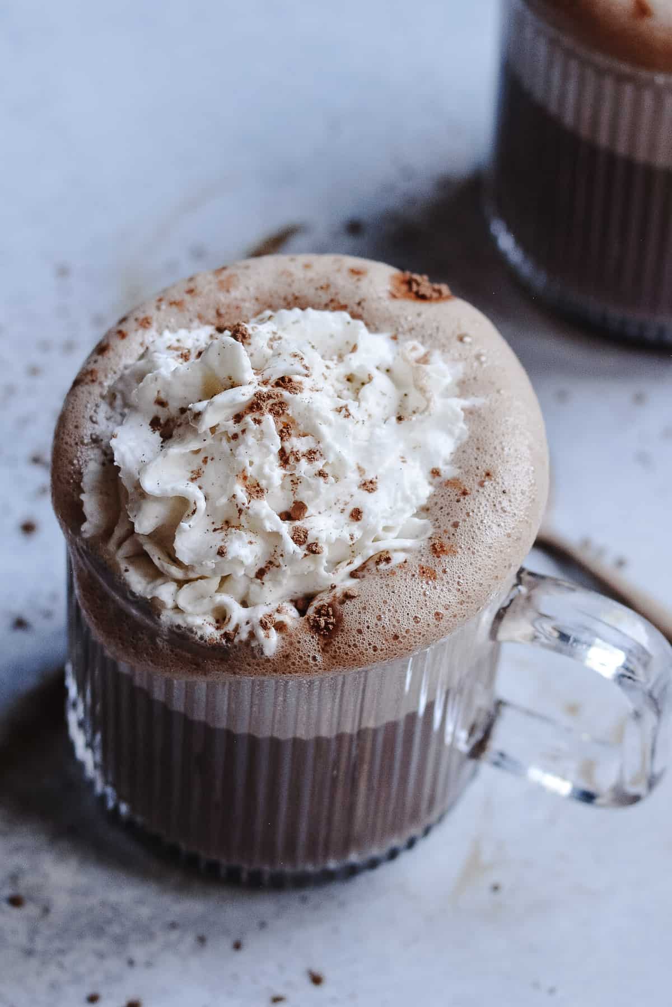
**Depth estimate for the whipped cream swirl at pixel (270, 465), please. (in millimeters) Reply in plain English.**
The estimated depth of the whipped cream swirl at pixel (270, 465) from the camera is 371mm.

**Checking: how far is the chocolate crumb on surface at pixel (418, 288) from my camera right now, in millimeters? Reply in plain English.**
The chocolate crumb on surface at pixel (418, 288) is at a depth of 418mm.

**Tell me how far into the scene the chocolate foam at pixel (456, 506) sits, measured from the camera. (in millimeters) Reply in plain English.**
Looking through the camera, the chocolate foam at pixel (456, 506) is about 387mm away.

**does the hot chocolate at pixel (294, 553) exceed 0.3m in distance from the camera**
Yes

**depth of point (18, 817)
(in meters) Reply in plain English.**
Point (18, 817) has a depth from the camera of 0.441m.

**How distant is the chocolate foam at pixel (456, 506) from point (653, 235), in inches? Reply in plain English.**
The distance separating point (653, 235) and the chocolate foam at pixel (456, 506) is roughly 6.0in.

